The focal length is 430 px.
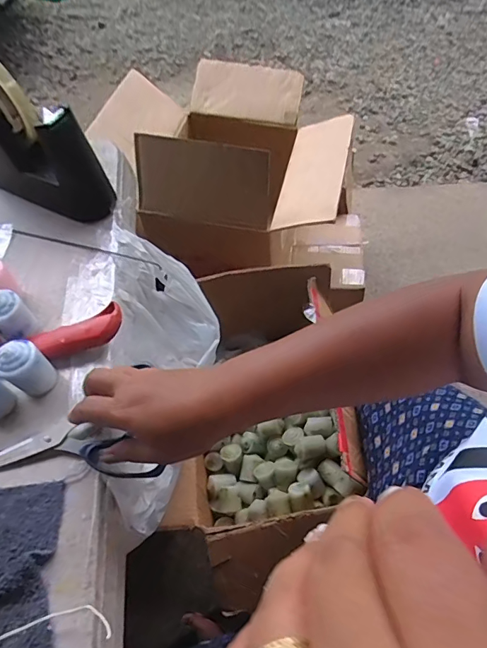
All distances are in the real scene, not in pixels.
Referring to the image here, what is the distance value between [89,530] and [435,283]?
0.332 m

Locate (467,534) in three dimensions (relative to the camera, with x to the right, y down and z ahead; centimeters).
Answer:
(11.6, 10.8, 19.2)

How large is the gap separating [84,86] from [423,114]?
156.2cm

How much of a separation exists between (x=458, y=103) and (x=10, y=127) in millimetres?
2031

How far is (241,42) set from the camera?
2568mm

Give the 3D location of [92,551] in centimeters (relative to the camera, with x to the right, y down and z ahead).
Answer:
(-11.6, 17.9, 32.4)

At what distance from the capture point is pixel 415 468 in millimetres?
460

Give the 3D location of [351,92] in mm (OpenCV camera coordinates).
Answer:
(503, -970, 2150)

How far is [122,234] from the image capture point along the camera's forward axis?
56.1 centimetres

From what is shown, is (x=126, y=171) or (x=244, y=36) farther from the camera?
(x=244, y=36)

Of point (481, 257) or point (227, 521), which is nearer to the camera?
point (227, 521)

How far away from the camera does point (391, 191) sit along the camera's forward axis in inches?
69.93

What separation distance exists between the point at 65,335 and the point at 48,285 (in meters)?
0.102

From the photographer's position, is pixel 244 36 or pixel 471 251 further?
pixel 244 36

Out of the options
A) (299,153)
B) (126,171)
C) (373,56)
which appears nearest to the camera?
(126,171)

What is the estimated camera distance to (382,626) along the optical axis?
2.62 inches

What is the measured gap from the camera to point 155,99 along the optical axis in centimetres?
111.4

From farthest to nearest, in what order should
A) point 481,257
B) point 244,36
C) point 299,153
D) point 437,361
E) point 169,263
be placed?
point 244,36 → point 481,257 → point 299,153 → point 169,263 → point 437,361

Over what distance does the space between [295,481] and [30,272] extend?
45.1 centimetres

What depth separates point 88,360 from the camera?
44.0cm

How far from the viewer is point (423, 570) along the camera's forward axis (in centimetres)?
7.1

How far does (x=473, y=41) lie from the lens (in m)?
2.298

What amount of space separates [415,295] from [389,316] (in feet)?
0.086
